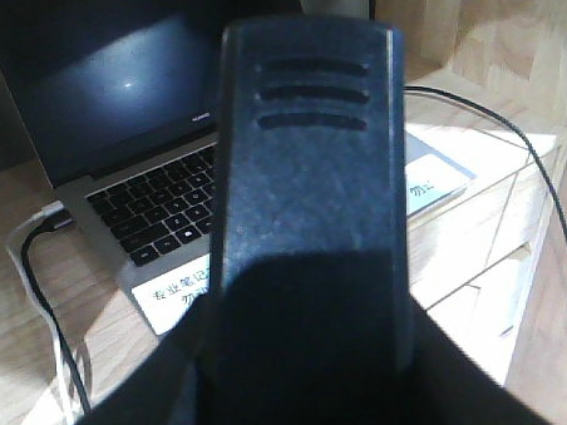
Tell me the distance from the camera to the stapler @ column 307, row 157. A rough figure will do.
about 0.10 m

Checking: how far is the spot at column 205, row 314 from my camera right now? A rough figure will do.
about 0.10 m

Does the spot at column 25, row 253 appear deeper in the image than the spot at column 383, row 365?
yep

